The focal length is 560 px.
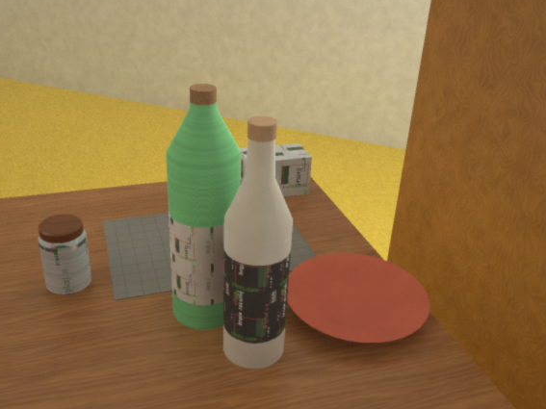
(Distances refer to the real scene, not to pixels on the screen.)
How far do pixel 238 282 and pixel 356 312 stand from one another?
22.3 centimetres

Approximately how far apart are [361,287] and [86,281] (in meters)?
0.394

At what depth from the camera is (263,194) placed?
1.916 ft

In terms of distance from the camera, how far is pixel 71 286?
77.1cm

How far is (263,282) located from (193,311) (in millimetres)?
148

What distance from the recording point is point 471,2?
1004 millimetres

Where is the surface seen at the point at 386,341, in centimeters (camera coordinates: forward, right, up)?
(69.9, 14.1, -17.0)

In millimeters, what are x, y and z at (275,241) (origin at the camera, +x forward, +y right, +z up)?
(596, 3, -39)

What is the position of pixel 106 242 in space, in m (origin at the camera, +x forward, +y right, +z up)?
(0.900, -0.268, -0.060)

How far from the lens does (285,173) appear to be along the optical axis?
104.4cm

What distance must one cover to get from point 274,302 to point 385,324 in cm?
19.3

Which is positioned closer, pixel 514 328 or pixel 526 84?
pixel 526 84

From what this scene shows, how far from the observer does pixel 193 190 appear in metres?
0.635

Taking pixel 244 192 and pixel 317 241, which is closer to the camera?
pixel 244 192

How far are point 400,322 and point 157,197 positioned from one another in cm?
51.2

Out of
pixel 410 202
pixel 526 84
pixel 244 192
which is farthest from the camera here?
pixel 410 202

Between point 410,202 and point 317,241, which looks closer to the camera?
point 317,241

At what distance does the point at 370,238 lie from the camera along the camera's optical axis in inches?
104.42

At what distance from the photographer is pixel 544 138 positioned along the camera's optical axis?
88.2 cm

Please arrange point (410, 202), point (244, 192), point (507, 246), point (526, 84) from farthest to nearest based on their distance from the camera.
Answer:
point (410, 202)
point (507, 246)
point (526, 84)
point (244, 192)

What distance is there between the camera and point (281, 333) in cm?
67.6

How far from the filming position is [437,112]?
1139 mm

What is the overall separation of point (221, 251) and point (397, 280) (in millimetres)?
288
